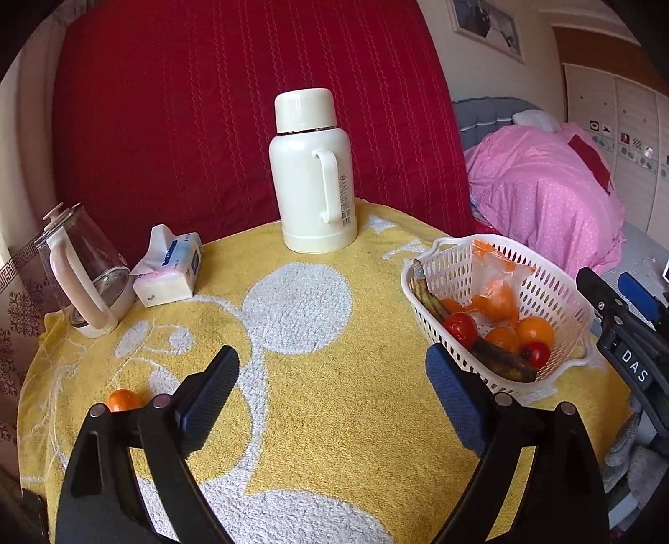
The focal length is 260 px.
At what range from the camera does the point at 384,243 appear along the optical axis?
0.392 metres

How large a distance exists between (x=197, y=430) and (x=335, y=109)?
98.3 centimetres

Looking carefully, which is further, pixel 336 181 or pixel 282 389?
pixel 336 181

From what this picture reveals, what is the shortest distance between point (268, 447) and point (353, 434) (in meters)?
0.068

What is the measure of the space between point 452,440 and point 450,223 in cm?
108.7

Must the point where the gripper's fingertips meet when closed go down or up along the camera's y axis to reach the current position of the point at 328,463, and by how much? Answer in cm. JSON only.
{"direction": "down", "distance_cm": 10.2}

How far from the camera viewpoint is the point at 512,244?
0.772ft

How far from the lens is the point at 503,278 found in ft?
0.691

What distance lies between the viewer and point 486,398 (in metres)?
0.068

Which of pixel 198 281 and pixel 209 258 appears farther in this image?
pixel 209 258

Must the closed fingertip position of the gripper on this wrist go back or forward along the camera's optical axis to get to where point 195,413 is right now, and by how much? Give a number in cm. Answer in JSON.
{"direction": "back", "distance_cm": 6.4}

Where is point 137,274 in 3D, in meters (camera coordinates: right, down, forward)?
(-0.283, -0.002, 0.295)

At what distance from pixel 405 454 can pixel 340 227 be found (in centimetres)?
31.2

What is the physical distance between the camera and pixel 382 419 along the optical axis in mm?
177

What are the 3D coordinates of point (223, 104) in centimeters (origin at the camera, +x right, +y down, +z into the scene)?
(-36.4, -57.6, 66.8)

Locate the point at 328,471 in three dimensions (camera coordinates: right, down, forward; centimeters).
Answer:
(-0.2, 14.1, 14.7)

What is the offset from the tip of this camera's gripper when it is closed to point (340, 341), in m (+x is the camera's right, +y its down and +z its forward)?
(0.008, 0.030, 0.117)

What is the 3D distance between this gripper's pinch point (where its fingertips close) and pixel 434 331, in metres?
0.092

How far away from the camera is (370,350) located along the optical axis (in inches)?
9.27

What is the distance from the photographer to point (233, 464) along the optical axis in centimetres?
15.1

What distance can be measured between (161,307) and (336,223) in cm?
29.1

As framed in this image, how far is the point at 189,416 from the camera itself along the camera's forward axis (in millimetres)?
63

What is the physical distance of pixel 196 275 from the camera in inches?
14.33

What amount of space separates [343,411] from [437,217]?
3.367 feet

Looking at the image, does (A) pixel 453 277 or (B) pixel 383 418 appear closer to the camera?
(B) pixel 383 418

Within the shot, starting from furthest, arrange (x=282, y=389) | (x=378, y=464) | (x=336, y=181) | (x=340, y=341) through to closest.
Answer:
(x=336, y=181) > (x=340, y=341) > (x=282, y=389) > (x=378, y=464)

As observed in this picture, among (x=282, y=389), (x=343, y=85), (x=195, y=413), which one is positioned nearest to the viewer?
(x=195, y=413)
